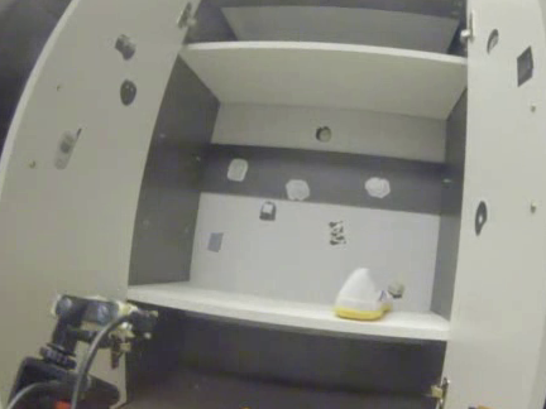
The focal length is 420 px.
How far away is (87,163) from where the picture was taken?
1.507 ft

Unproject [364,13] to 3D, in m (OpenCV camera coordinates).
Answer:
(0.146, -0.408, 0.663)

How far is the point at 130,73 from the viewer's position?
0.511 m

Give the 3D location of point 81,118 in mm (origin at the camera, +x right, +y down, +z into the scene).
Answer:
(-232, -120, 436)

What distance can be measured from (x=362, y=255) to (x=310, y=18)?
1.720 feet

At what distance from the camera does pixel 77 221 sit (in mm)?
450

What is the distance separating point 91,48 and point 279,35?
468mm

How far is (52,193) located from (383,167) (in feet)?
1.799

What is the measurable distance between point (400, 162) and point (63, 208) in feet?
1.845

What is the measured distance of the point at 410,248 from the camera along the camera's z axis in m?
0.686

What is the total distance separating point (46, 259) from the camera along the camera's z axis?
396 mm

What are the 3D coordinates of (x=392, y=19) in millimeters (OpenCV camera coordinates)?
(199, -399, 662)

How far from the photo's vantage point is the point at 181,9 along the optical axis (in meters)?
0.584

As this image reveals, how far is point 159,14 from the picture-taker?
534mm

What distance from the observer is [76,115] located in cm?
42.6

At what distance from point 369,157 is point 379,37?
286 millimetres

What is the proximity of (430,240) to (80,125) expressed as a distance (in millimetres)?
598

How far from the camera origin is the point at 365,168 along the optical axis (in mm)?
720
